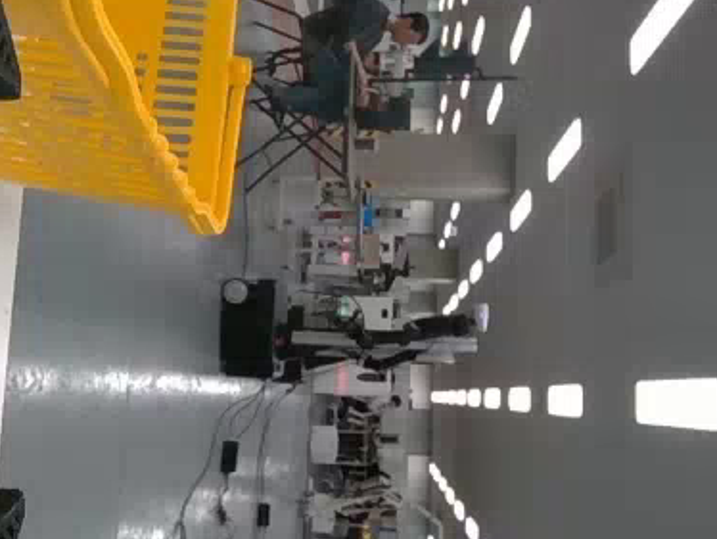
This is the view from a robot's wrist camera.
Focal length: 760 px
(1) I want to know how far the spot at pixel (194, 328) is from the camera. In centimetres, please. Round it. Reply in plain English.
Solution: Close to 391 centimeters.
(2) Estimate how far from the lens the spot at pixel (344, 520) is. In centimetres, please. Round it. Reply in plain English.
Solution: Close to 787 centimeters.
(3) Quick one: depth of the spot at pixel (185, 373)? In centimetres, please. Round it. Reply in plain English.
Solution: Estimated at 372 centimeters.
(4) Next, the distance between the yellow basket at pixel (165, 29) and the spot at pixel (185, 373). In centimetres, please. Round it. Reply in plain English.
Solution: I get 333 centimeters.
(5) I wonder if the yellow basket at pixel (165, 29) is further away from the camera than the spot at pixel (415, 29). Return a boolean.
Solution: False
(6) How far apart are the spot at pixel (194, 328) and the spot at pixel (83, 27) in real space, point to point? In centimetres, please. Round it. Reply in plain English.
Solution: ~374 centimeters
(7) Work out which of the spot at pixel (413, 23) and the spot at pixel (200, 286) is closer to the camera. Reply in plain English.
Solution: I'd say the spot at pixel (200, 286).
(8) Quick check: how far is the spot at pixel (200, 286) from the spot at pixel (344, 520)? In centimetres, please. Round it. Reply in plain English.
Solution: I get 469 centimeters.
